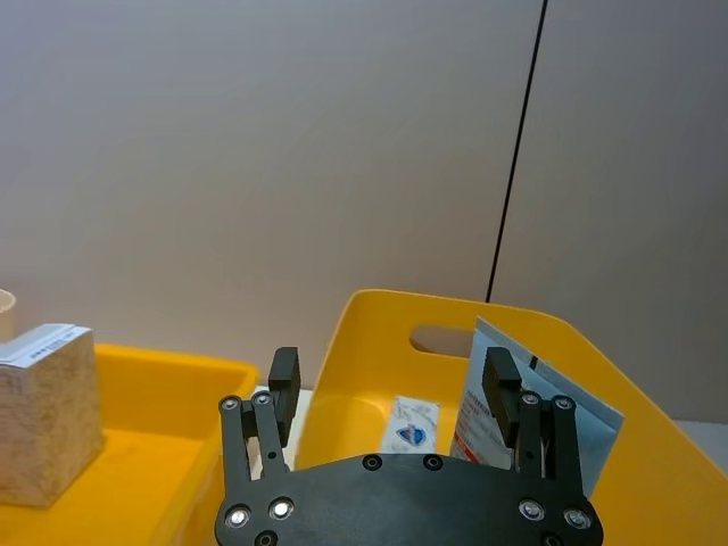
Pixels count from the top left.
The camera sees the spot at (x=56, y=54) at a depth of 37.7 cm.
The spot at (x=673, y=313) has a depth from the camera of 46.4 cm.
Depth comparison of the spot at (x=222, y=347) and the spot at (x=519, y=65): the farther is the spot at (x=222, y=347).
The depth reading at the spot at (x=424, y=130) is 40.8 cm.
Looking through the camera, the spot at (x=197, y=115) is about 39.5 cm away.
